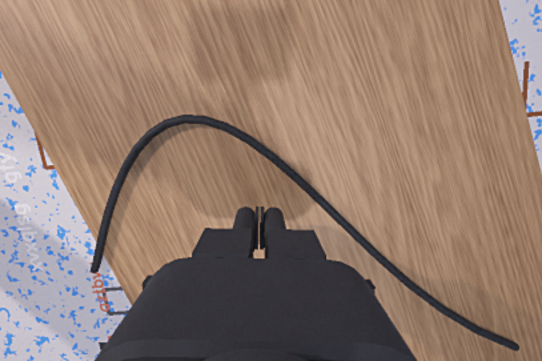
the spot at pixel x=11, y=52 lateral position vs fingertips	Left by 16.6 cm.
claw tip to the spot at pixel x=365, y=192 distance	7.9 cm.
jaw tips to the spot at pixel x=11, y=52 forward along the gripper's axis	2.6 cm.
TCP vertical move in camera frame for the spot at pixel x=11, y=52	Up.
